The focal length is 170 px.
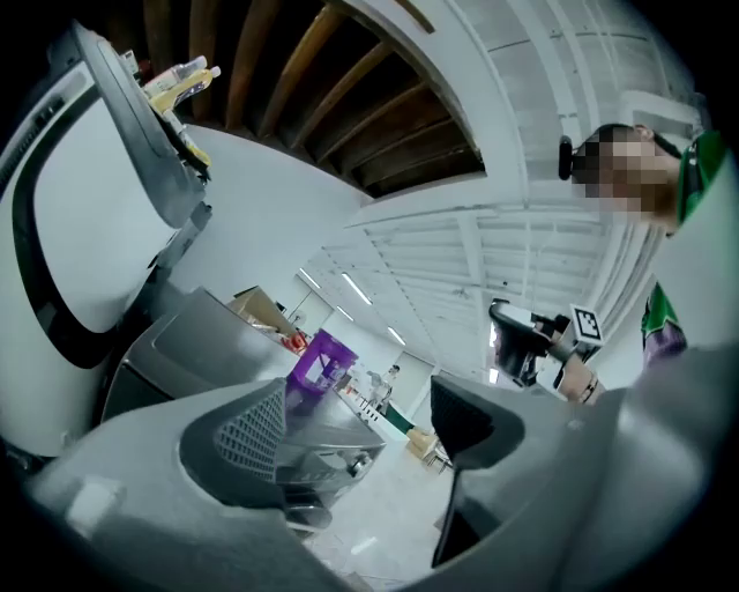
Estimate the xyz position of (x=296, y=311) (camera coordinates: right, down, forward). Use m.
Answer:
(-3.250, 0.779, 7.633)

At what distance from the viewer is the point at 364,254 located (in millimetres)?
3437

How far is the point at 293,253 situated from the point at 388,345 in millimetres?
6880

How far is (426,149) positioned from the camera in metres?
1.063

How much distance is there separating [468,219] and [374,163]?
1014mm

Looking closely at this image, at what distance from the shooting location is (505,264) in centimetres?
169.4

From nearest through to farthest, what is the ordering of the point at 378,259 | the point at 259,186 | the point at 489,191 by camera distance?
the point at 489,191, the point at 259,186, the point at 378,259

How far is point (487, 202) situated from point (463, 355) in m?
4.669

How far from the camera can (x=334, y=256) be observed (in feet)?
14.938

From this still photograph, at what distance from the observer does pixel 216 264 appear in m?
1.134

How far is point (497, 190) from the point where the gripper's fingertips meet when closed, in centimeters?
149.5

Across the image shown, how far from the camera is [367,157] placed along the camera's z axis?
4.112 ft

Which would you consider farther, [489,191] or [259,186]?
[259,186]

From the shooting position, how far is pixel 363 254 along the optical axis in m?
3.488

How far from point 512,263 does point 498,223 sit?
52.3 centimetres

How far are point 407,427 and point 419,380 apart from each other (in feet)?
6.652

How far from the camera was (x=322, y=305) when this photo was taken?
27.574 ft

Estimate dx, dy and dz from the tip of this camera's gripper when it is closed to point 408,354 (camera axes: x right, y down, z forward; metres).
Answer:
(1.767, 2.559, 7.187)

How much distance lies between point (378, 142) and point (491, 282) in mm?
2079

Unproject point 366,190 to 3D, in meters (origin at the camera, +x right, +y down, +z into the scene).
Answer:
(-0.009, -1.204, 1.842)

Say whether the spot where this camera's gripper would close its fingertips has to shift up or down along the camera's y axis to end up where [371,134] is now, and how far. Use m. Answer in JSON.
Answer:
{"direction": "up", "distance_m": 1.256}

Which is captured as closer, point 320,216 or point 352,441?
point 352,441

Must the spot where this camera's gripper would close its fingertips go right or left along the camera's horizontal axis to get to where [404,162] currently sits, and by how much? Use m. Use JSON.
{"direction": "right", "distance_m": 0.307}

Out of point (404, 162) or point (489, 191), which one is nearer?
point (489, 191)

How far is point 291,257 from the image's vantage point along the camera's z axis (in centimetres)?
156.6

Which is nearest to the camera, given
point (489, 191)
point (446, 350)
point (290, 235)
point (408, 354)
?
point (489, 191)

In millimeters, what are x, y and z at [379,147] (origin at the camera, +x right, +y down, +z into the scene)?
(91, -1130, 1109)
